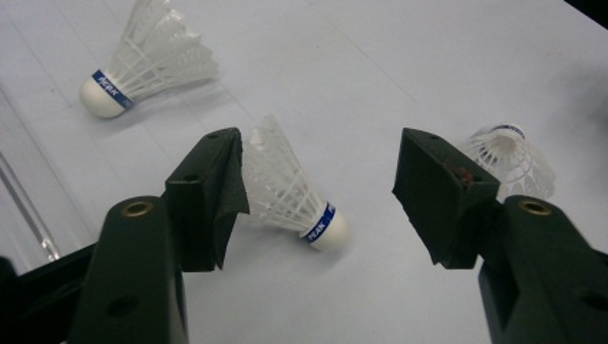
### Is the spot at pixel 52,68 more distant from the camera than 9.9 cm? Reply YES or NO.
YES.

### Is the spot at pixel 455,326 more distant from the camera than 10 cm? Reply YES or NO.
YES.

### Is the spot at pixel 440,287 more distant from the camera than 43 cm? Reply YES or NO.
NO.

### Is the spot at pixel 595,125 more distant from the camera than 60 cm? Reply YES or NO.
NO.

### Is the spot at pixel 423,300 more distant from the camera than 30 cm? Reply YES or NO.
NO.

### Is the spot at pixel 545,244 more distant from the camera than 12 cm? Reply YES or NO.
NO.

